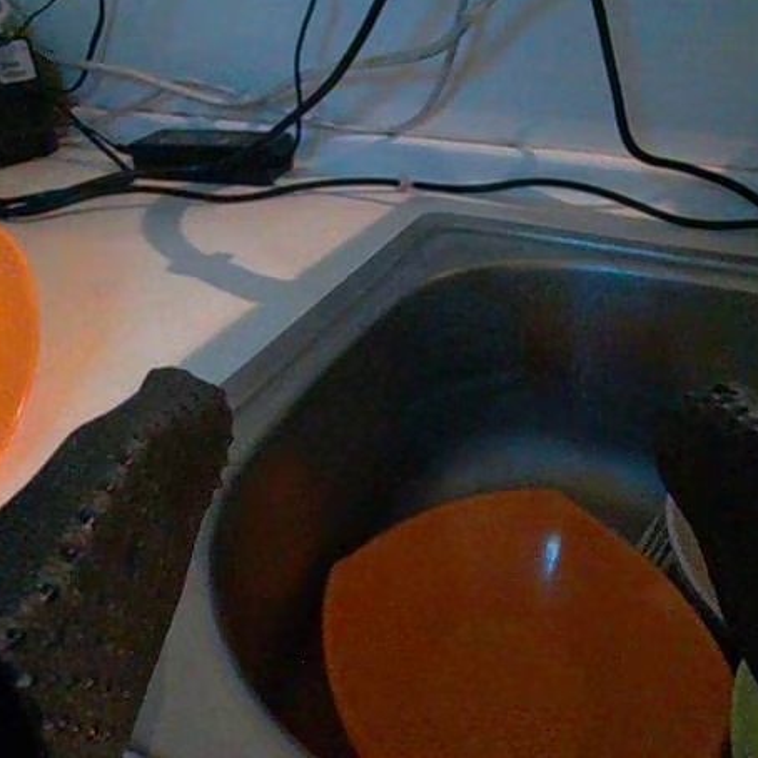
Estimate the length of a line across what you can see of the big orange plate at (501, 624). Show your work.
True size ≈ 19.7 cm
Opposite edges: (324, 624), (702, 624)
Size in pixels = 702 − 324 = 378 px
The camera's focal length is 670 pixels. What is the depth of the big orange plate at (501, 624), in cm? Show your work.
Depth = focal length × true size ÷ size in pixels = 670 × 19.7 ÷ 378 = 34.9 cm
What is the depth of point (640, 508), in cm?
45.7
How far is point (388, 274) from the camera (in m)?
0.423
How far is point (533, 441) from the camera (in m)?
0.486
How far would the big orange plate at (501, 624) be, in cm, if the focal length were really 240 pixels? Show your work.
Depth = focal length × true size ÷ size in pixels = 240 × 19.7 ÷ 378 = 12.5 cm
